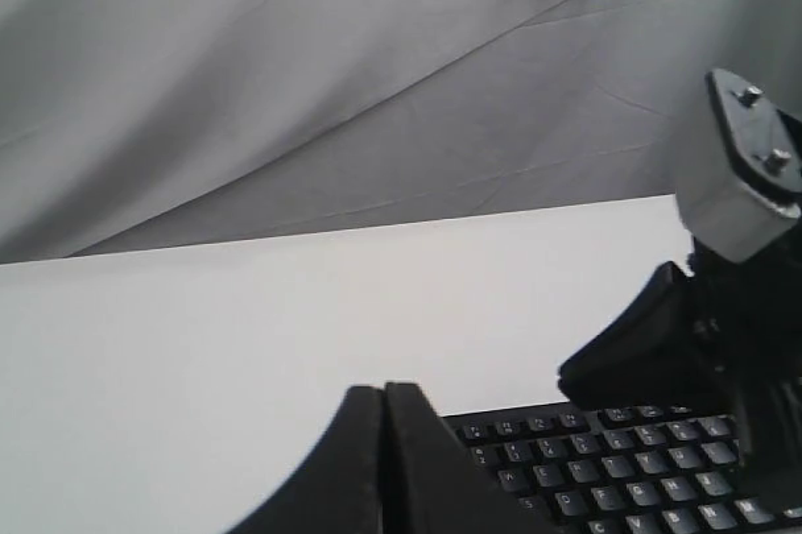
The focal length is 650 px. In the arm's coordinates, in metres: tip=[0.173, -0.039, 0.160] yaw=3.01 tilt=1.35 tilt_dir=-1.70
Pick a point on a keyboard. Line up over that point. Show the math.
Keyboard: at (644, 484)
Going straight down, the gripper lands: below the picture
Error right in the picture ≈ 0.132 m
Error up in the picture ≈ 0.145 m
Picture right, in the arm's axes = (cos(yaw), sin(yaw)) = (cos(3.01), sin(3.01)) = (-0.991, 0.131)
Picture up, in the arm's axes = (-sin(yaw), cos(yaw)) = (-0.131, -0.991)
Move = error right × picture right + error up × picture up = 0.132 × (-0.991, 0.131) + 0.145 × (-0.131, -0.991) = (-0.150, -0.126) m
New position = tip + move = (0.173, -0.039) + (-0.150, -0.126) = (0.023, -0.165) m
Distance to move = √((-0.150)² + (-0.126)²) = 0.196 m
Lined up before the move (within 0.02 m)? 0.196 ≥ 0.02, so no
